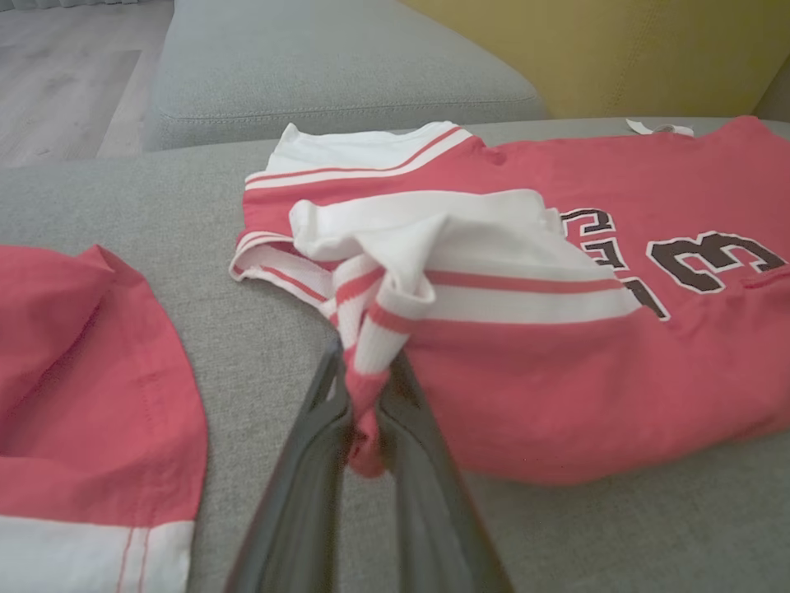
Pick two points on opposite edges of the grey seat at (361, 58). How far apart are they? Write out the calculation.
Actual size ~ 49.7 cm
Edges: (155, 76), (481, 49)
Size in the image = sqrt((481 - 155)**2 + (76 - 49)**2) = 327 px
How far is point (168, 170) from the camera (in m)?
0.278
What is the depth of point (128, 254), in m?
0.203
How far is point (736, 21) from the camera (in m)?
0.465
